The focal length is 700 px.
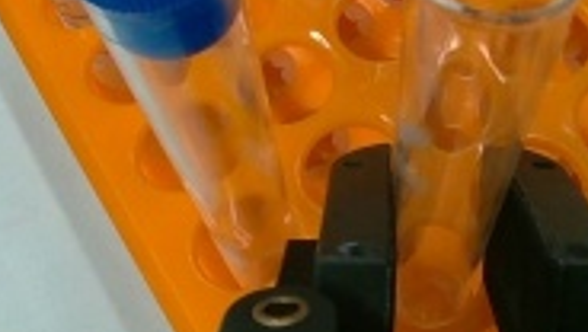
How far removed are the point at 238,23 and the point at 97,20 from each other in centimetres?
1.2

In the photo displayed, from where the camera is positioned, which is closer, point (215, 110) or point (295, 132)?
point (215, 110)

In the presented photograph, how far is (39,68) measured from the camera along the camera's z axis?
0.481 ft

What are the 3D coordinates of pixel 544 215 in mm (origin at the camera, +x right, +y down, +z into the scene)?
(28, 6, 76)

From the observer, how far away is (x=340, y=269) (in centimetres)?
7.2

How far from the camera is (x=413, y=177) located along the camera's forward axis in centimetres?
7.4

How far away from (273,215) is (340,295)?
2.1 centimetres

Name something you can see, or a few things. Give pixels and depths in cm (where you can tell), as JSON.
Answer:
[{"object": "uncapped clear tube", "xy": [477, 87]}, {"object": "blue-capped tube", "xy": [158, 7], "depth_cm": 5.4}]

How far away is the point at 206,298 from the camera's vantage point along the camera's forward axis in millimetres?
112

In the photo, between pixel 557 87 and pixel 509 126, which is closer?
pixel 509 126

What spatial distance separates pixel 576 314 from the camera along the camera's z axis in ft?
0.226

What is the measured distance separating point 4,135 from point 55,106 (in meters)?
0.064

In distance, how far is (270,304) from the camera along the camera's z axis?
0.069 meters

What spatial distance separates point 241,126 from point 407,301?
0.129 feet

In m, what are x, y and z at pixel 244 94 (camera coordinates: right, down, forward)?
(-0.005, -0.007, 0.071)

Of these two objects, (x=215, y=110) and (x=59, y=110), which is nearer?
(x=215, y=110)

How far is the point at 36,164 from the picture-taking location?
194 millimetres

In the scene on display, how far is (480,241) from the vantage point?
8.4cm
